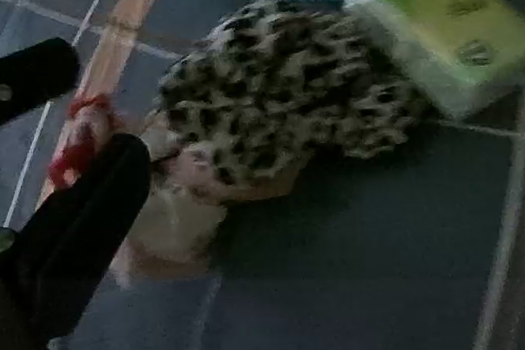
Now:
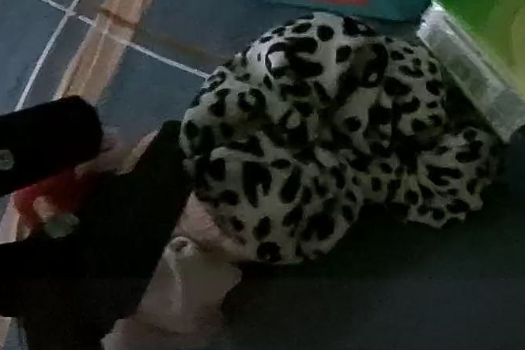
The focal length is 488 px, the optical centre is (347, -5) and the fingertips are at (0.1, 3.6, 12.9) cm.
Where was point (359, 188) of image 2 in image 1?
[298, 128]
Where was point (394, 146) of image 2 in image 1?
[330, 96]
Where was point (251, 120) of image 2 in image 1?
[208, 80]
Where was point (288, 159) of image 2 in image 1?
[233, 104]
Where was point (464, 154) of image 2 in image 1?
[383, 96]
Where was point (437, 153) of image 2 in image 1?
[362, 98]
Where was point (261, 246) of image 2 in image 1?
[217, 172]
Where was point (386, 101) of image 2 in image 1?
[313, 60]
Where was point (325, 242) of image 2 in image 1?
[271, 169]
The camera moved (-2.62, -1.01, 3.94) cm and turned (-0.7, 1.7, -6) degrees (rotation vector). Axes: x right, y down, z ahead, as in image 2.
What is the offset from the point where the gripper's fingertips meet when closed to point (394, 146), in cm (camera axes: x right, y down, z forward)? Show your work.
Match in image 1: (330, 96)
Lens distortion: small
With the camera's turn undone = (330, 96) rotated by (0.7, -1.7, 6) degrees = (305, 87)
Shift in x = 305 - 394 = -89 px
Pixels from centre = 305 - 347 = -42 px
Depth = (focal length * move right - pixels from centre * move ahead) / shift = (488 * (-2.62) - (-42) * 3.94) / (-89) = (-1278.56 - (-165.48)) / (-89) = -1113.08 / (-89) = 12.5 cm
Right of the camera = (x - centre x) * depth / focal length = (394 - 347) * 12.5 / 488 = 1.2 cm
Down from the camera = (y - centre y) * depth / focal length = (146 - (-5)) * 12.5 / 488 = 3.9 cm
Offset = (right, down, depth) - fingertips = (1.2, 3.9, 12.5) - (0.1, 3.6, 12.9) = (1.1, 0.3, -0.4) cm
Is that point where the fingertips would close? yes
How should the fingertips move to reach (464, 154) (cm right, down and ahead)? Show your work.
Match in image 1: (383, 96)
Lens distortion: large, but it mostly cancels out here
With the camera's turn undone = (383, 96) rotated by (0.7, -1.7, 6) degrees = (358, 92)
Shift in x = 358 - 464 = -106 px
Pixels from centre = 358 - 347 = 11 px
Depth = (focal length * move right - pixels from centre * move ahead) / shift = (488 * (-2.62) - 11 * 3.94) / (-106) = (-1278.56 - 43.34) / (-106) = -1321.9 / (-106) = 12.5 cm
Right of the camera: about 3.2 cm
Down from the camera: about 4.3 cm
Offset = (right, down, depth) - fingertips = (3.2, 4.3, 12.5) - (0.1, 3.6, 12.9) = (3.1, 0.7, -0.4) cm
Is that point where the fingertips would close? maybe
